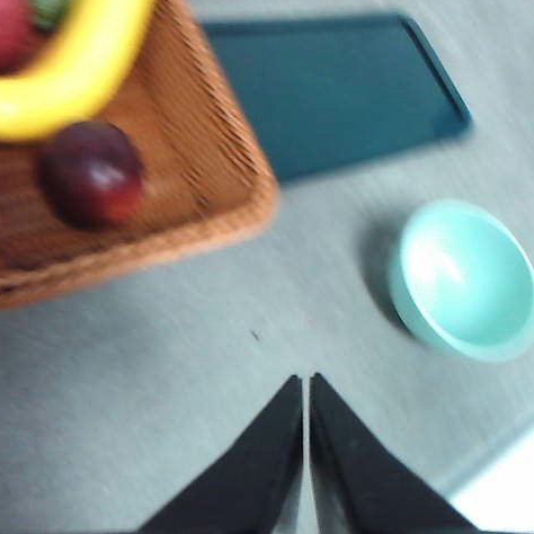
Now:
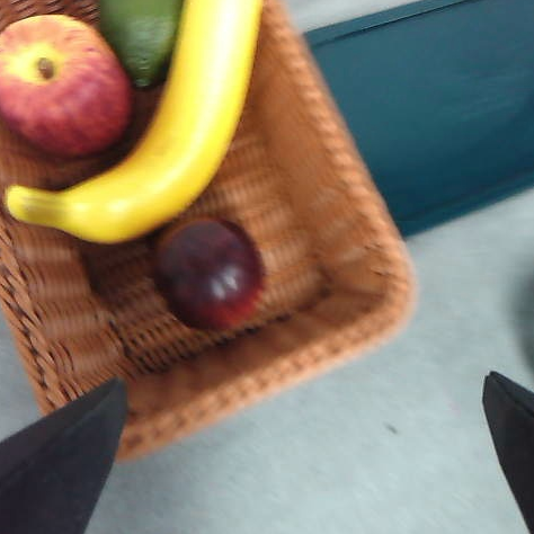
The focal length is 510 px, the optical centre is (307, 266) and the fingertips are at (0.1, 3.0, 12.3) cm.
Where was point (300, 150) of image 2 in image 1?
[183, 96]
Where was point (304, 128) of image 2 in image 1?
[188, 74]
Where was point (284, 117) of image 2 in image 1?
[171, 70]
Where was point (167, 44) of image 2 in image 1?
out of view
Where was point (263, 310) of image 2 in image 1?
[141, 225]
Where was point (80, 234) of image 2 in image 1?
out of view
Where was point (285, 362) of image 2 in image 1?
[160, 239]
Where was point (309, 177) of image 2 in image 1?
[190, 118]
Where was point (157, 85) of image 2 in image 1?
[51, 26]
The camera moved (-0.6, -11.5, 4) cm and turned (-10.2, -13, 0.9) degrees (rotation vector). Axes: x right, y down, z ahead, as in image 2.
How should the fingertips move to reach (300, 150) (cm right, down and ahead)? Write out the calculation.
Match in image 1: (183, 96)
Lens distortion: small
With the camera's turn undone = (183, 96) rotated by (10.2, 13, -0.9) degrees = (293, -4)
Disparity in y = -4 - 150 = -154 px
Pixels from centre = -4 - 266 = -270 px
Depth = (focal length · move down - pixels from centre · move ahead) / disparity = (510 · (-11.5) - (-270) · 4) / (-154) = (-5865 - (-1080)) / (-154) = -4785 / (-154) = 31.1 cm
Right of the camera = (x - centre x) · depth / focal length = (300 - 307) · 31.1 / 510 = -0.4 cm
Down from the camera = (y - centre y) · depth / focal length = (150 - 266) · 31.1 / 510 = -7.1 cm
From the fingertips = (right, down, depth) - fingertips = (-0.4, -7.1, 31.1) - (0.1, 3.0, 12.3) = (-0.5, -10.1, 18.8) cm
Is that point where the fingertips would close? no
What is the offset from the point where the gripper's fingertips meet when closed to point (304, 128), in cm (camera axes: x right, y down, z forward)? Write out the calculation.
Match in image 1: (188, 74)
Lens distortion: small
With the camera's turn undone = (188, 74) rotated by (10.2, 13, -0.9) degrees = (297, -30)
Disparity in y = -30 - 128 = -158 px
Pixels from centre = -30 - 266 = -296 px
Depth = (focal length · move down - pixels from centre · move ahead) / disparity = (510 · (-11.5) - (-296) · 4) / (-158) = (-5865 - (-1184)) / (-158) = -4681 / (-158) = 29.6 cm
Right of the camera = (x - centre x) · depth / focal length = (304 - 307) · 29.6 / 510 = -0.2 cm
Down from the camera = (y - centre y) · depth / focal length = (128 - 266) · 29.6 / 510 = -8.0 cm
From the fingertips = (right, down, depth) - fingertips = (-0.2, -8.0, 29.6) - (0.1, 3.0, 12.3) = (-0.3, -11.0, 17.3) cm
Is that point where the fingertips would close? no
